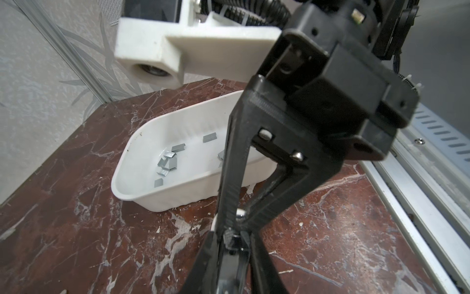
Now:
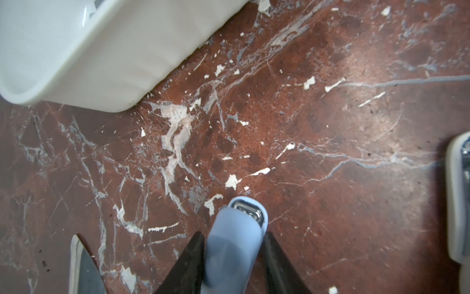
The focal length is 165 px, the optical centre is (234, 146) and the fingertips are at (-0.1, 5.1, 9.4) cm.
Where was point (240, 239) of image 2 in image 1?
out of view
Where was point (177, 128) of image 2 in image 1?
[179, 237]
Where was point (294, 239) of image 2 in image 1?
out of view
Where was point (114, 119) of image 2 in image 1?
[146, 213]
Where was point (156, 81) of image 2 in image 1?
[181, 204]
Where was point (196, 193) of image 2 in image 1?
[169, 292]
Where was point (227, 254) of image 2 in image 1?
out of view
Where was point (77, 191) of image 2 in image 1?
[91, 252]
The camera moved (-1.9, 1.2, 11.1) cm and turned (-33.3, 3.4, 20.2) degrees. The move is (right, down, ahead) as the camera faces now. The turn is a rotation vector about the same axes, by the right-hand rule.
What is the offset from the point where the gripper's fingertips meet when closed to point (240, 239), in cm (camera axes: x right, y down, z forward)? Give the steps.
Match in image 1: out of view, so can't triangulate
Depth by eye ≈ 7.9 cm
Right of the camera ≈ 0.3 cm
Down from the camera ≈ 4.2 cm
From the fingertips = (right, down, depth) − fingertips = (0.3, 4.2, 7.9) − (-0.1, 5.1, 9.4) = (0.4, -0.9, -1.5) cm
If I closed now, would that point be between the fingertips? maybe
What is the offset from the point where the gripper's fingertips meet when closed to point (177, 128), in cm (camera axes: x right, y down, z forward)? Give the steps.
Match in image 1: (179, 237)
Lens distortion: small, but non-square pixels can throw off triangulation
Depth by eye ≈ 14.0 cm
Right of the camera = (x − centre x) × depth ÷ focal length = (177 − 234) × 14.0 ÷ 165 = -4.8 cm
Down from the camera = (y − centre y) × depth ÷ focal length = (128 − 146) × 14.0 ÷ 165 = -1.5 cm
From the fingertips = (right, down, depth) − fingertips = (-4.8, -1.5, 14.0) − (-0.1, 5.1, 9.4) = (-4.7, -6.6, 4.6) cm
If I closed now, would that point be between the fingertips? no
